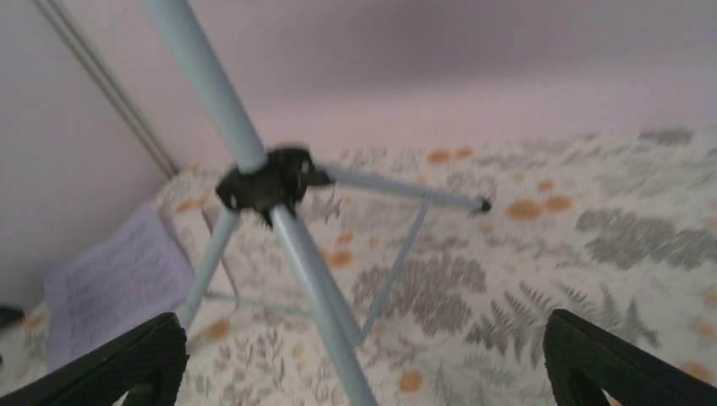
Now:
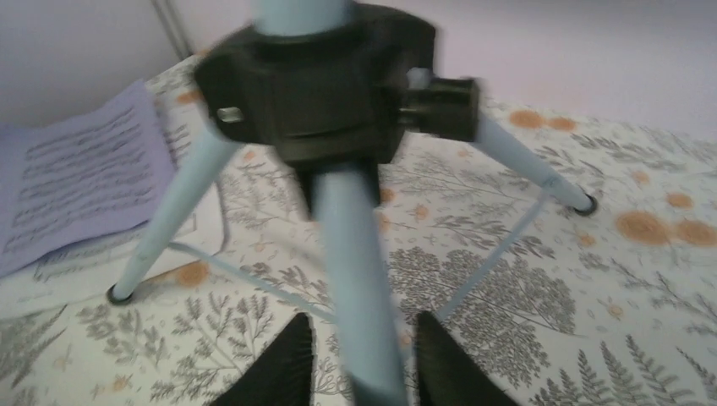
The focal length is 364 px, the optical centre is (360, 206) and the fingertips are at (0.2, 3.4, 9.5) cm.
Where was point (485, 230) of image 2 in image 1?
[419, 241]
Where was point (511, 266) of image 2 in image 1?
[441, 259]
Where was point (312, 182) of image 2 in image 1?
[268, 215]
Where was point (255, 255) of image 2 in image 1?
[262, 304]
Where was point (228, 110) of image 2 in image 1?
[232, 197]
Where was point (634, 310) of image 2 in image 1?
[522, 265]
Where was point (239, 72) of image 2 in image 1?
[236, 187]
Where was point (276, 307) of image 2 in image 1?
[284, 334]
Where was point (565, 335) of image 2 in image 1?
[481, 293]
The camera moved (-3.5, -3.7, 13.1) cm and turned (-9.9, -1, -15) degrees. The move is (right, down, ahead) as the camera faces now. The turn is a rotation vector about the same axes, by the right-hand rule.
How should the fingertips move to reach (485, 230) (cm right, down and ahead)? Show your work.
Same point in image 1: (419, 241)
Lens distortion: small
Corrected for the turn = (419, 241) rotated by (9.9, 1, 15) degrees = (422, 194)
Disparity in x = 422 - 485 = -63 px
Pixels from centre = 422 - 360 = 62 px
Depth = (focal length · move right - pixels from centre · move ahead) / disparity = (364 · (-3.5) - 62 · 13.1) / (-63) = (-1274 - 812.2) / (-63) = -2086.2 / (-63) = 33.1 cm
Right of the camera = (x - centre x) · depth / focal length = (485 - 360) · 33.1 / 364 = 11.4 cm
Down from the camera = (y - centre y) · depth / focal length = (230 - 206) · 33.1 / 364 = 2.2 cm
From the fingertips = (right, down, depth) - fingertips = (11.4, 2.2, 33.1) - (0.2, 3.4, 9.5) = (11.2, -1.2, 23.6) cm
Would the fingertips close on that exact spot? no
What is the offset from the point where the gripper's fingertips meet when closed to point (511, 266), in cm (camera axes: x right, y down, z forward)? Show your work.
Same point in image 1: (441, 259)
Lens distortion: small
Corrected for the turn = (441, 259) rotated by (9.9, 1, 15) degrees = (438, 216)
Disparity in x = 438 - 511 = -73 px
Pixels from centre = 438 - 360 = 78 px
Depth = (focal length · move right - pixels from centre · move ahead) / disparity = (364 · (-3.5) - 78 · 13.1) / (-73) = (-1274 - 1021.8) / (-73) = -2295.8 / (-73) = 31.4 cm
Right of the camera ≈ 13.2 cm
Down from the camera ≈ 5.2 cm
From the fingertips = (right, down, depth) - fingertips = (13.2, 5.2, 31.4) - (0.2, 3.4, 9.5) = (13.0, 1.8, 21.9) cm
Would the fingertips close on that exact spot? no
